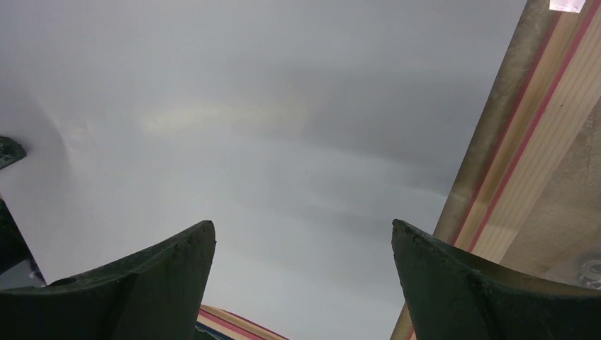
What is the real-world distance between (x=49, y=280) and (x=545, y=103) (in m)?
0.656

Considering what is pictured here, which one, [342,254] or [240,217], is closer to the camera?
[342,254]

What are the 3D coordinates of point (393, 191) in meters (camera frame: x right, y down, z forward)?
(0.052, 0.010, 0.183)

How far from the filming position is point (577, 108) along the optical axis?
13.0 cm

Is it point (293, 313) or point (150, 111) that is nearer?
point (150, 111)

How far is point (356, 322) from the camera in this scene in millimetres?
254

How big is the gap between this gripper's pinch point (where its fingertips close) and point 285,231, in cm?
8.9

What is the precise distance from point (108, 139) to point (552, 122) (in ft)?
1.016

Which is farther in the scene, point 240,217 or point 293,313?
point 293,313

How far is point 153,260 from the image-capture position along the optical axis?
91 millimetres

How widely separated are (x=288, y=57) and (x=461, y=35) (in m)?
0.085

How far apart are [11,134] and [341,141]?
0.365 meters

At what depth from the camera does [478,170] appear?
0.159 meters

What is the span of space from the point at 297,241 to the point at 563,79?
0.181 m

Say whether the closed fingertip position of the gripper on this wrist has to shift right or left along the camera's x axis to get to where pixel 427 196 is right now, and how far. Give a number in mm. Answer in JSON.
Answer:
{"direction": "right", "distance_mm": 72}

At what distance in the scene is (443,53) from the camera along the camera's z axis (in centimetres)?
13.9

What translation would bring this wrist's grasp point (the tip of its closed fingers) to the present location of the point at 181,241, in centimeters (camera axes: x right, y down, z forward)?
(-4.2, -0.2, -3.9)

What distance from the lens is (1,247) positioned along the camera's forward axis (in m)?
0.421

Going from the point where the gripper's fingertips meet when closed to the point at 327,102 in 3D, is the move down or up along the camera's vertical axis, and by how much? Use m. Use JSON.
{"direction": "up", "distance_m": 0.066}

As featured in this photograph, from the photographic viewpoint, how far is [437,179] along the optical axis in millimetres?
169

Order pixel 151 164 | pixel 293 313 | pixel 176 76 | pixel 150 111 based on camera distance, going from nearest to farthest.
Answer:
pixel 176 76 < pixel 150 111 < pixel 151 164 < pixel 293 313

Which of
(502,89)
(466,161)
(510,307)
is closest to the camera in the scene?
(510,307)

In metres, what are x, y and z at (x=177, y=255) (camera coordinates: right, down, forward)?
(-0.043, 0.027, 0.103)

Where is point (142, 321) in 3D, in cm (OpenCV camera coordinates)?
(-4.3, 3.9, 8.1)

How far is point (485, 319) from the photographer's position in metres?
0.071

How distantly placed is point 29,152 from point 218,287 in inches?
9.99

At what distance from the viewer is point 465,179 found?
0.163 metres
